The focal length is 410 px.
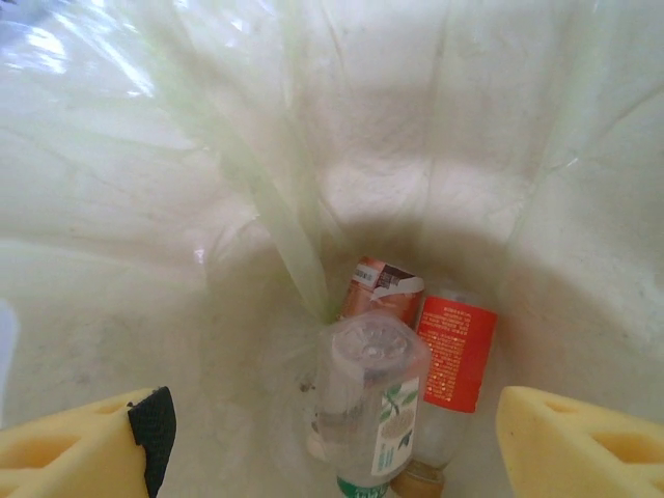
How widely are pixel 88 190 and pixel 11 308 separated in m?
0.05

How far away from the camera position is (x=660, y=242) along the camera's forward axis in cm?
14.1

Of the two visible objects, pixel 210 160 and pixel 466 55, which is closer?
pixel 466 55

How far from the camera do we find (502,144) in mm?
175

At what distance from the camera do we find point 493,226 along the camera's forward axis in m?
0.23

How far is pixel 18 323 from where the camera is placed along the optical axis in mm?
150

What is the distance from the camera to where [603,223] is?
0.533 ft

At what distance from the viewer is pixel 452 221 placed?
0.830ft

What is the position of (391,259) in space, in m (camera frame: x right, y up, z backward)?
(0.047, -0.005, -0.327)

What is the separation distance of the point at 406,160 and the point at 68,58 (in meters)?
0.15

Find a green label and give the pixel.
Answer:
[374, 400]

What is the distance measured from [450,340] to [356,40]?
0.22m

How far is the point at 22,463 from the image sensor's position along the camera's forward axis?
0.225ft

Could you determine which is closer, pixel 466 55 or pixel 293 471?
pixel 466 55

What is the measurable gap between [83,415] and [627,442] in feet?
0.32

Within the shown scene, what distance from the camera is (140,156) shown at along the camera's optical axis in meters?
0.17

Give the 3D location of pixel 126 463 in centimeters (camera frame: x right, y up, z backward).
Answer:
(-3.8, -3.8, -7.4)
